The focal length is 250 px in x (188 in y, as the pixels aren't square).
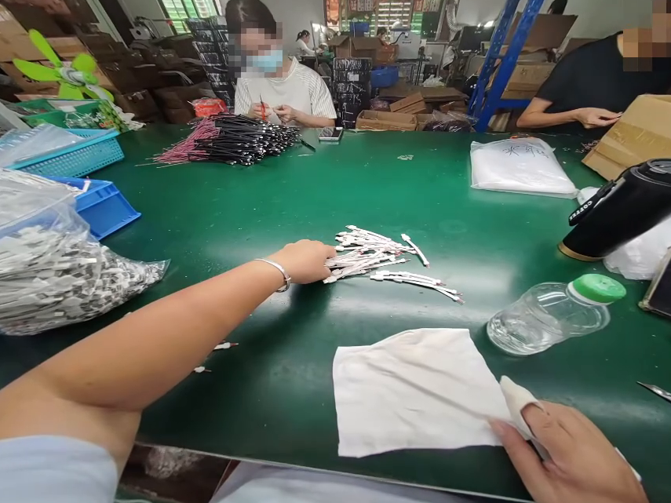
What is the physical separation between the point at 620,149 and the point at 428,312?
755mm

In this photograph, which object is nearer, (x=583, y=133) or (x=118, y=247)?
(x=118, y=247)

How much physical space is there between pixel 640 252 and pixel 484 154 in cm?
49.3

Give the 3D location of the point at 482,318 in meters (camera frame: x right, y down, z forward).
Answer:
(0.197, 0.118, 0.315)

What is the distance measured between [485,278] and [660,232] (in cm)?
29.5

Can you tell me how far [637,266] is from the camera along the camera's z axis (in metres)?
0.35

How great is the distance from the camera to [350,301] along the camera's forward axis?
1.179ft

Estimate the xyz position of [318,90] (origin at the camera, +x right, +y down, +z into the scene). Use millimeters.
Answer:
(-67, -911, 1064)

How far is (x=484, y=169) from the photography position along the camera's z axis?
616mm

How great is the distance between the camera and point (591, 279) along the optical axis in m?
0.18

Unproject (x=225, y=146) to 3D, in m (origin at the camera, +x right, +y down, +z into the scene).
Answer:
(-0.327, -0.419, 0.779)

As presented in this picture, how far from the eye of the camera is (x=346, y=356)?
0.29 m

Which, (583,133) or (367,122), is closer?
(583,133)

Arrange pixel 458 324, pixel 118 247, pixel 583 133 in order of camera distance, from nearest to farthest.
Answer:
pixel 458 324 < pixel 118 247 < pixel 583 133

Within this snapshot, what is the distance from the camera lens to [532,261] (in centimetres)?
39.6

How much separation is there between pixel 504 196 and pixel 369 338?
0.56 metres

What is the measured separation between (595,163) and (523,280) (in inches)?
24.54

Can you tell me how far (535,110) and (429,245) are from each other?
1.06 meters

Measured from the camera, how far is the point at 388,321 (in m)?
0.33

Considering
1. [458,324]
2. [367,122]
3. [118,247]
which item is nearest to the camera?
[458,324]

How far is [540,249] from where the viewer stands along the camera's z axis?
1.374 ft

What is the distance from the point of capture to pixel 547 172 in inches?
22.93

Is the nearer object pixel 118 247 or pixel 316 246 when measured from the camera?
pixel 316 246
